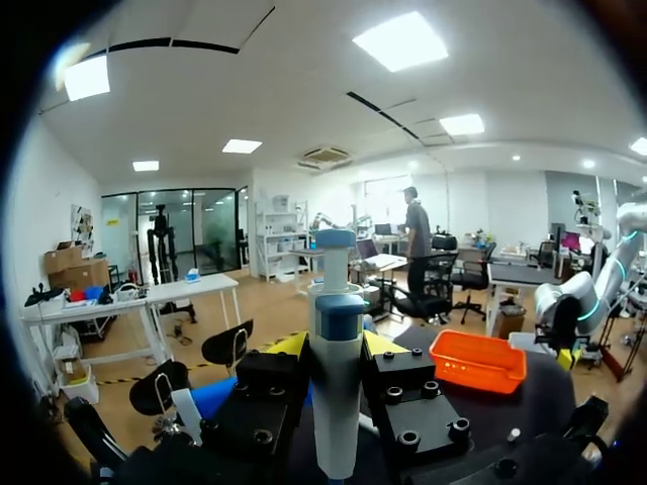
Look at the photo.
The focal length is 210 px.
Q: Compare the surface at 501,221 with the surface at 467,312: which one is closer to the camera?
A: The surface at 467,312
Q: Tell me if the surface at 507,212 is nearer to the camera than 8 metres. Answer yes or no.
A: Yes
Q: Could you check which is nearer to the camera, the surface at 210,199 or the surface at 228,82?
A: The surface at 228,82
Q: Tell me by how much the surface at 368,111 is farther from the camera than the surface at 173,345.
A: About 0.59 metres
